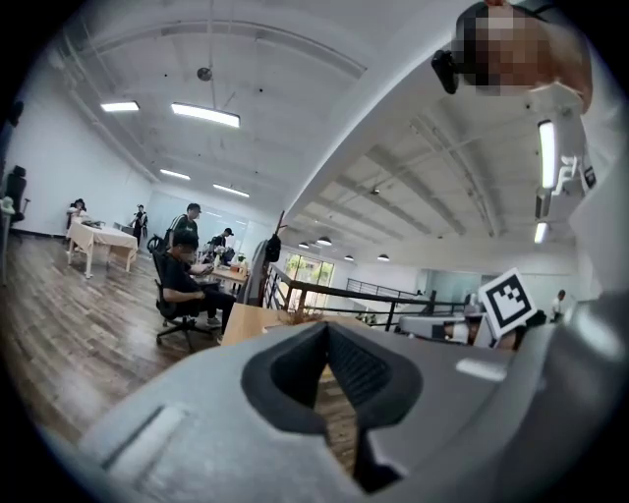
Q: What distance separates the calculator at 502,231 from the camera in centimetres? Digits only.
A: Can't see any calculator.
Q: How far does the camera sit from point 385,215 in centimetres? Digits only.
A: 545
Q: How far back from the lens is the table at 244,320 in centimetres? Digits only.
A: 84
